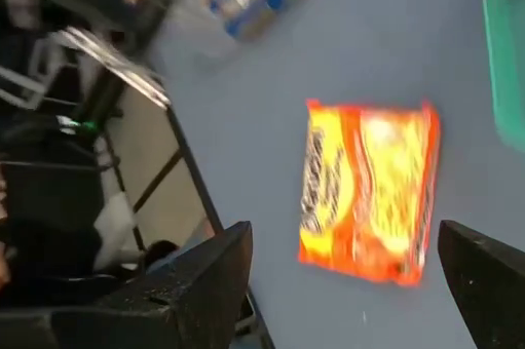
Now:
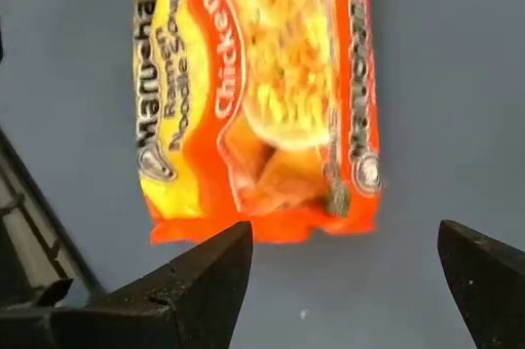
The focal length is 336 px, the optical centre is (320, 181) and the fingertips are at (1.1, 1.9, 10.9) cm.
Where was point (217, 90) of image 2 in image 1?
[353, 204]
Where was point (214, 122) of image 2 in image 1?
[348, 217]
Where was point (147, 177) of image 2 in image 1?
[305, 230]
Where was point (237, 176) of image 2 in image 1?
[357, 245]
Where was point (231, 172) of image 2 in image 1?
[354, 242]
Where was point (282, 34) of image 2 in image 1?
[392, 192]
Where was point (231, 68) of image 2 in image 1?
[363, 197]
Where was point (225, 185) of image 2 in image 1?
[347, 246]
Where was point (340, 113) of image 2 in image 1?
[415, 234]
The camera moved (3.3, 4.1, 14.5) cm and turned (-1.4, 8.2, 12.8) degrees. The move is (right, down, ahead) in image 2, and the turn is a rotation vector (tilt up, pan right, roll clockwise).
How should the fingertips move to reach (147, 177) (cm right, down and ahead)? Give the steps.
Same point in image 1: (305, 230)
Lens distortion: small
Corrected for the turn = (305, 230) rotated by (1.4, -8.2, -12.8) degrees = (267, 230)
Parallax in x = 267 - 147 = 120 px
Pixels from centre = 267 - 320 = -53 px
Depth = (focal length * move right - pixels from centre * move ahead) / parallax = (336 * 3.3 - (-53) * 14.5) / 120 = (1108.8 - (-768.5)) / 120 = 1877.3 / 120 = 15.6 cm
Right of the camera = (x - centre x) * depth / focal length = (147 - 320) * 15.6 / 336 = -8.0 cm
Down from the camera = (y - centre y) * depth / focal length = (177 - 181) * 15.6 / 336 = -0.2 cm
Offset = (right, down, depth) - fingertips = (-8.0, -0.2, 15.6) - (1.1, 1.9, 10.9) = (-9.1, -2.1, 4.7) cm
Between the fingers? no
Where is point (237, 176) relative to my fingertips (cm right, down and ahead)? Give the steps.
Same point in image 1: (357, 245)
Lens distortion: small
Corrected for the turn = (357, 245) rotated by (1.4, -8.2, -12.8) degrees = (321, 232)
Parallax in x = 321 - 237 = 84 px
Pixels from centre = 321 - 320 = 1 px
Depth = (focal length * move right - pixels from centre * move ahead) / parallax = (336 * 3.3 - 1 * 14.5) / 84 = (1108.8 - 14.5) / 84 = 1094.3 / 84 = 13.0 cm
Right of the camera = (x - centre x) * depth / focal length = (237 - 320) * 13.0 / 336 = -3.2 cm
Down from the camera = (y - centre y) * depth / focal length = (176 - 181) * 13.0 / 336 = -0.2 cm
Offset = (right, down, depth) - fingertips = (-3.2, -0.2, 13.0) - (1.1, 1.9, 10.9) = (-4.3, -2.1, 2.1) cm
Between the fingers? no
